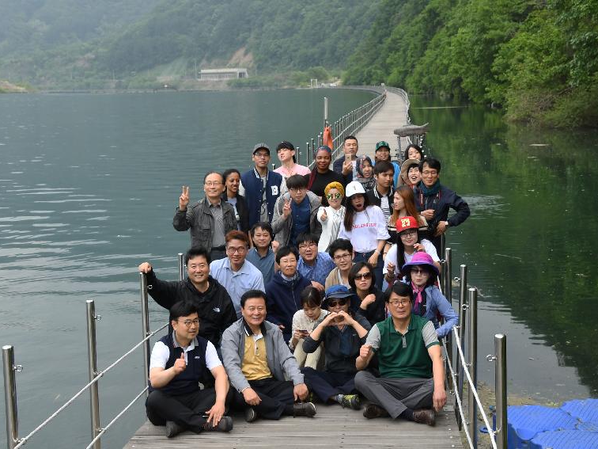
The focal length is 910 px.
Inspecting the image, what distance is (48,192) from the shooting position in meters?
36.5

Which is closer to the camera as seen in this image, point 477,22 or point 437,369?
point 437,369

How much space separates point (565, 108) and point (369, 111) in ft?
31.4

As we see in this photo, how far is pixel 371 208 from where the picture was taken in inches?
373

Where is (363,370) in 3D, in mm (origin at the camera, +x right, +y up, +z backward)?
(520, -1181, -7328)

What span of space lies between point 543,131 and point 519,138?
3.47 metres

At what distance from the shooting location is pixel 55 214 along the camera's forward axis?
1189 inches

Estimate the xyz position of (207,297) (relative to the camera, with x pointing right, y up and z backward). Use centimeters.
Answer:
(-77, -61, -768)

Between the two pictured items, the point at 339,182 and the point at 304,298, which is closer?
the point at 304,298

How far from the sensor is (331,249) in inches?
323

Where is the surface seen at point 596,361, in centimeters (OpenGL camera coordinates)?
(421, -193, -1281)

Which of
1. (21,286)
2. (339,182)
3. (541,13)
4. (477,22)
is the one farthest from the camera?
(477,22)

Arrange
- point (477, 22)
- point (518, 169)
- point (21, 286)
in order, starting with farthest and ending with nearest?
point (477, 22) > point (518, 169) > point (21, 286)

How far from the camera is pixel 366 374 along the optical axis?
724 cm

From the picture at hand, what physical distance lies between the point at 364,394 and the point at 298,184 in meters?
3.03

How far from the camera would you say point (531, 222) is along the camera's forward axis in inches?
928

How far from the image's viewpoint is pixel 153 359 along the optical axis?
275 inches

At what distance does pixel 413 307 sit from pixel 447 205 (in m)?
2.66

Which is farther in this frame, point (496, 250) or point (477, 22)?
point (477, 22)

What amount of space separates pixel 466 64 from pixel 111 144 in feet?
92.0

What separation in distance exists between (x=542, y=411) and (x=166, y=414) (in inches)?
158

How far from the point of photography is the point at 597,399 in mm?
10018

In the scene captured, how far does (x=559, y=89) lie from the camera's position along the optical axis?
1793 inches
